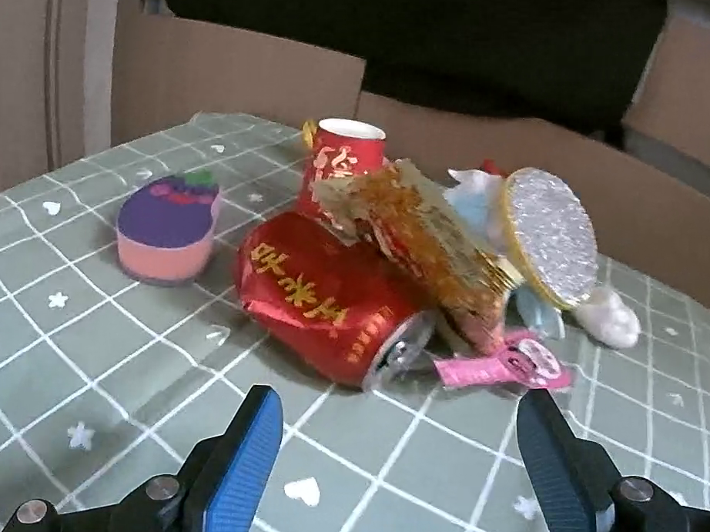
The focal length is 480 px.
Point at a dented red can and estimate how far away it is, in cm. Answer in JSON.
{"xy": [329, 299], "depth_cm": 22.7}
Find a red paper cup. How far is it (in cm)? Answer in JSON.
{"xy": [346, 145], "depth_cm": 31.7}
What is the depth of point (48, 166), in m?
0.651
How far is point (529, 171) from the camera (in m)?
0.334
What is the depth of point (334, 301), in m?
0.226
